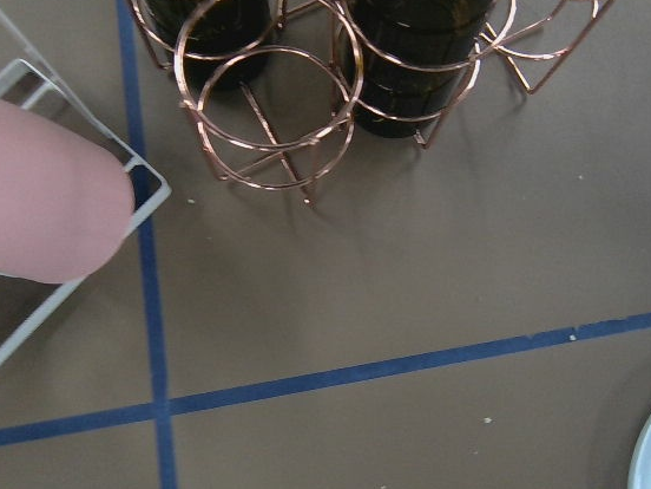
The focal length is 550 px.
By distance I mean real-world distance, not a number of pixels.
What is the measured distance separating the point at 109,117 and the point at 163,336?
0.148 metres

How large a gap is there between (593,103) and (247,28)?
247mm

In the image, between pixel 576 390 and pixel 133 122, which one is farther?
pixel 133 122

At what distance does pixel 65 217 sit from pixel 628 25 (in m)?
0.403

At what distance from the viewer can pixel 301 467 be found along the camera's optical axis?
0.329 m

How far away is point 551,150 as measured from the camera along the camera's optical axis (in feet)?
1.243

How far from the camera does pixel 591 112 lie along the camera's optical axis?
0.386m

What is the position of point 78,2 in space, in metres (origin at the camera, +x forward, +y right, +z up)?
(0.384, -0.168, 0.164)

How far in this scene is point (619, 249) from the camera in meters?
0.367

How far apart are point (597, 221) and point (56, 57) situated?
382 millimetres

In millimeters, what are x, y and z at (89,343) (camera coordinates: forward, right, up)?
(338, -144, -60)

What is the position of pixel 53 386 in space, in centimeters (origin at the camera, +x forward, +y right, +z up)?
(33.2, -16.3, -8.5)

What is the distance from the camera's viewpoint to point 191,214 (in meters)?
0.358

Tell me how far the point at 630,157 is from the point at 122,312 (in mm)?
358

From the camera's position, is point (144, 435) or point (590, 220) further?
point (590, 220)

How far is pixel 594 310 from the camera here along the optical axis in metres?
0.357

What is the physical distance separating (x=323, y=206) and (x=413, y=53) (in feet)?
0.399

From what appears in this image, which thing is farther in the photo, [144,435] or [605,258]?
[605,258]

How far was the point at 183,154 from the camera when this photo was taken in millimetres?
366

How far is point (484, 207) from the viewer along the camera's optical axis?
36.8cm

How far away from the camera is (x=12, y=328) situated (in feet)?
1.106
